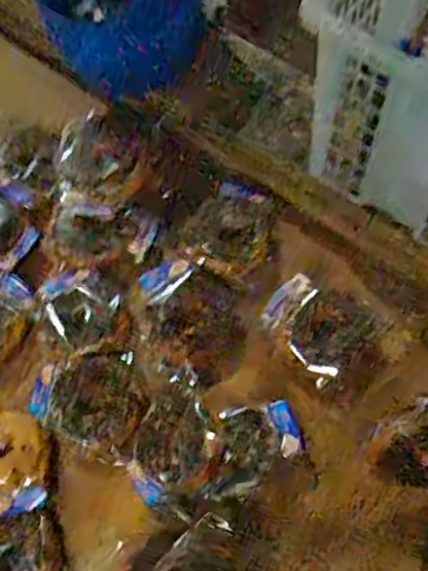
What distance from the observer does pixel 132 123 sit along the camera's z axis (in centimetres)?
71.0

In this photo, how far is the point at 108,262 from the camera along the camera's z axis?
2.215 ft

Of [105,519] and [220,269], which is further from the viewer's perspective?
[220,269]

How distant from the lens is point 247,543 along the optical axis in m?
0.529

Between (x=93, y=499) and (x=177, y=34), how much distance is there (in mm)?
471

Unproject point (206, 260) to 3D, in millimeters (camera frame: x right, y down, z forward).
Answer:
(-7, -22, 647)

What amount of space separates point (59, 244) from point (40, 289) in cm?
5.7

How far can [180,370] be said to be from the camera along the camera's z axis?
0.606 meters

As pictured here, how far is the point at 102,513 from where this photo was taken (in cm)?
56.2

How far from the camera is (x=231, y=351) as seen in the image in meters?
0.618

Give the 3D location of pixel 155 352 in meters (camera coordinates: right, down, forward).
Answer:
(-0.057, 0.066, 0.617)

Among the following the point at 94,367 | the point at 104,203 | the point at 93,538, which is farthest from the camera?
the point at 104,203

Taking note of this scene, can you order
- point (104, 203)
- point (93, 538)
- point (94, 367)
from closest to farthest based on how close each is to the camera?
point (93, 538) < point (94, 367) < point (104, 203)

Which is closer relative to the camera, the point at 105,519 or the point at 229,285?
the point at 105,519

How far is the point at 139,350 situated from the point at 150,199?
16.2 centimetres

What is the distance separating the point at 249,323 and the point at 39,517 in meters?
0.269

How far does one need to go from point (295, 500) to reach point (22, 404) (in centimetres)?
27.2

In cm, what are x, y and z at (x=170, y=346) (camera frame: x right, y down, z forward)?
(-4.2, 6.1, 61.9)

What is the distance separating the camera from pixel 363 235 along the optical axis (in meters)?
0.628

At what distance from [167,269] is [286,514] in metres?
0.267

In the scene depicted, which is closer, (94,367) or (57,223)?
(94,367)

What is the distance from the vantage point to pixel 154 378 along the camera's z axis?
60.3 cm

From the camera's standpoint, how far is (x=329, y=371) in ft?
1.966
